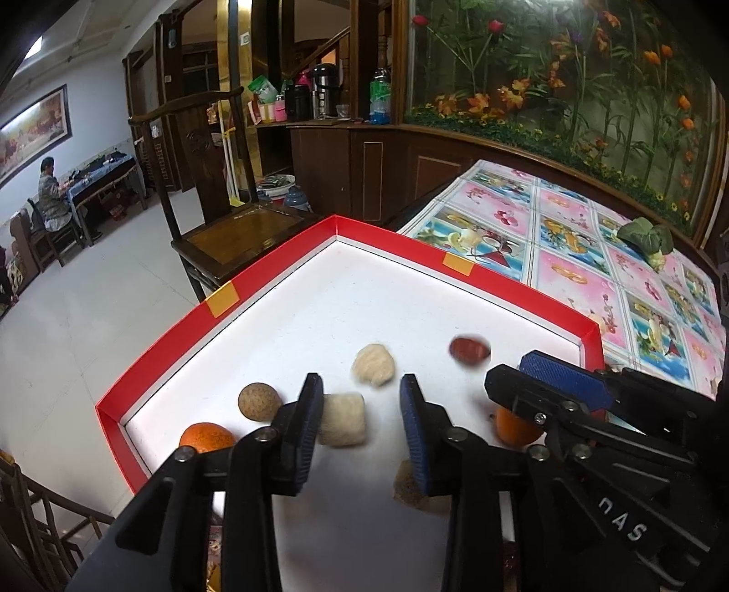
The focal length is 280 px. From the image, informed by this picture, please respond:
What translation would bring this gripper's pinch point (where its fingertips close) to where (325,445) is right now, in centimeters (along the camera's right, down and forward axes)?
(-1.9, 3.7, 0.3)

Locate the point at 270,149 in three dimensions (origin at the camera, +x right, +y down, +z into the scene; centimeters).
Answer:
(-66.3, -115.6, 173.6)

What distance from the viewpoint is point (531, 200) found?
0.447m

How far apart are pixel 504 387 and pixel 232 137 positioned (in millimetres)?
2071

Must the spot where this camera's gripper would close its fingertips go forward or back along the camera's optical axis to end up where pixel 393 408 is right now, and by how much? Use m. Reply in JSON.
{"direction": "forward", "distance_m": 0.020}

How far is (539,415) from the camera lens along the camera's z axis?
0.295ft

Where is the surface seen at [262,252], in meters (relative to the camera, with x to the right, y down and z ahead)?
(-0.289, -0.164, 0.772)

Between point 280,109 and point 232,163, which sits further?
point 232,163

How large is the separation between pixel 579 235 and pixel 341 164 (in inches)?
50.64

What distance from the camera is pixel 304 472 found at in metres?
0.074

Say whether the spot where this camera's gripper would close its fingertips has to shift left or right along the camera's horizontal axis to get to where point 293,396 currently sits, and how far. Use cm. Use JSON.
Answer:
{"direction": "left", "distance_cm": 4.0}

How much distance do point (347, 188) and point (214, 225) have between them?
79.1 centimetres

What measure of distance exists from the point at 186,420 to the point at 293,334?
0.309 ft

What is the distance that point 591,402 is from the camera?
9.8 centimetres

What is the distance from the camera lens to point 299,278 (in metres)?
0.233

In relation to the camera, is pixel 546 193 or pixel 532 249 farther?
pixel 546 193

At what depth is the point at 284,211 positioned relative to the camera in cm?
98.1

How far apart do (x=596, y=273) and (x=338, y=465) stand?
387mm

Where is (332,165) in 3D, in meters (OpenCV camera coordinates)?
(-0.160, -0.784, 1.393)

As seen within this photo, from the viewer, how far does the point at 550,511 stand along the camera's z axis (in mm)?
42

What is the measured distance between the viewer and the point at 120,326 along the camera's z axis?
1181 millimetres

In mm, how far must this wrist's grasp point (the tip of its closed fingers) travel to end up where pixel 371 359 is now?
37

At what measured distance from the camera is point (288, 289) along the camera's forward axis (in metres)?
0.222

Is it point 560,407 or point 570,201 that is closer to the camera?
point 560,407

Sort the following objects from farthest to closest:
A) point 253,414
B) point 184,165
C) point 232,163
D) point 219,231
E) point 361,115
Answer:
point 184,165 > point 232,163 > point 361,115 > point 219,231 > point 253,414

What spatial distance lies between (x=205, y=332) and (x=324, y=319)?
8.8 cm

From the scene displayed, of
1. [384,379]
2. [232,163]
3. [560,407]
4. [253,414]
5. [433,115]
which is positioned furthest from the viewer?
[232,163]
